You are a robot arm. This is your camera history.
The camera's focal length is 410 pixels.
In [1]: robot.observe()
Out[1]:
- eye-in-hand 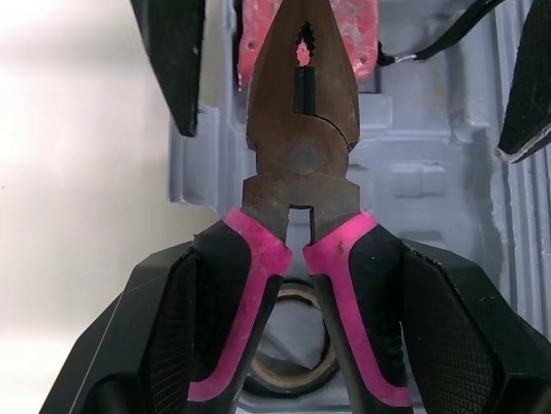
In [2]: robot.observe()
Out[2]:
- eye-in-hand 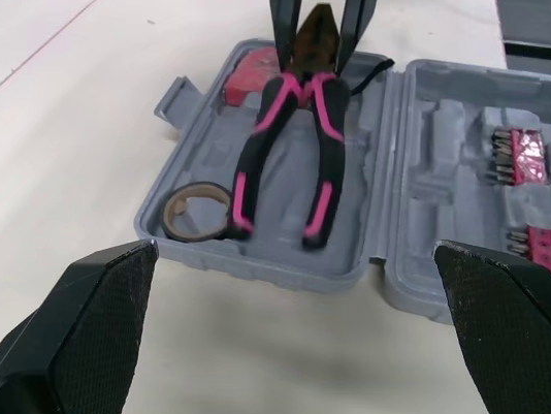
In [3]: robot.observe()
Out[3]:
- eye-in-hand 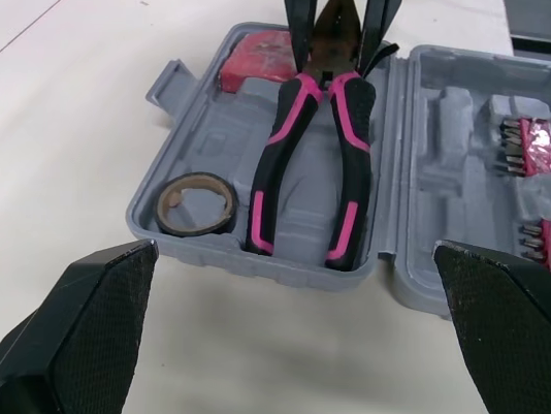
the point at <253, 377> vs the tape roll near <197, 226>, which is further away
the tape roll near <197, 226>

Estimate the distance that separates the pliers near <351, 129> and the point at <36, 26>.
32.1 centimeters

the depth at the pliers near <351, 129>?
19.6 centimeters

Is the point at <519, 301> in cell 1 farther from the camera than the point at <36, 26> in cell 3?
no

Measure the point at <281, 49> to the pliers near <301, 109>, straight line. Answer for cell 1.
1.7 centimeters

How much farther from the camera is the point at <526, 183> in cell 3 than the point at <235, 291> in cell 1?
13.0 centimeters

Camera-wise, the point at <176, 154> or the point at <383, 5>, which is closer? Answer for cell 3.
the point at <383, 5>

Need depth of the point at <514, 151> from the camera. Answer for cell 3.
23.5 centimeters

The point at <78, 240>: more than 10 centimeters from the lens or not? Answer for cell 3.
yes

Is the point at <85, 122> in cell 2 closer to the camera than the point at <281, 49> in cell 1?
no

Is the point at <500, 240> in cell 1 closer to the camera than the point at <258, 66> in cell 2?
yes

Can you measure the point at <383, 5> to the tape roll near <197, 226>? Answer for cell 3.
14.0 centimeters

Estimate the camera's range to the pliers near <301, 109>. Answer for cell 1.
10.3 centimeters

